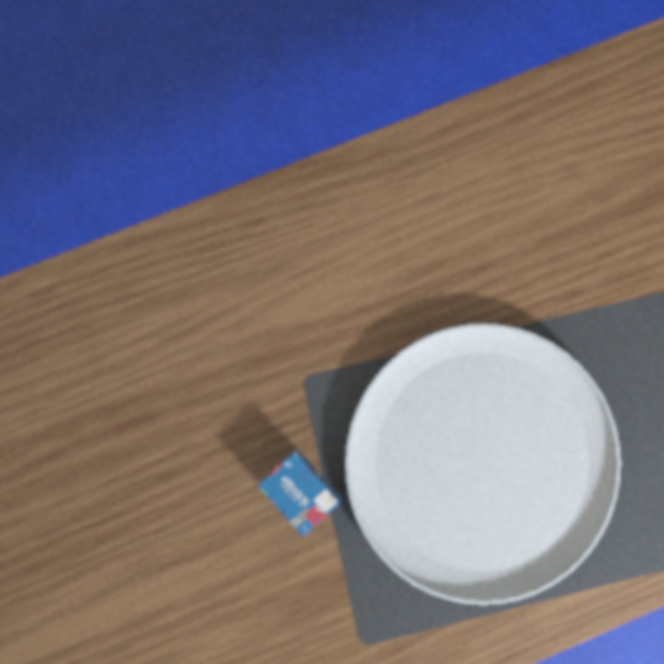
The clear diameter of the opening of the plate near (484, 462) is 26.7 cm.
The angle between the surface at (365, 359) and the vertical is 89°.
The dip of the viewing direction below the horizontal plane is 86°.
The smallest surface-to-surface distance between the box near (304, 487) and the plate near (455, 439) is 1.0 cm.
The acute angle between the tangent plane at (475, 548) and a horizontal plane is 0°.
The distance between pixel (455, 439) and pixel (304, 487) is 15.8 cm.
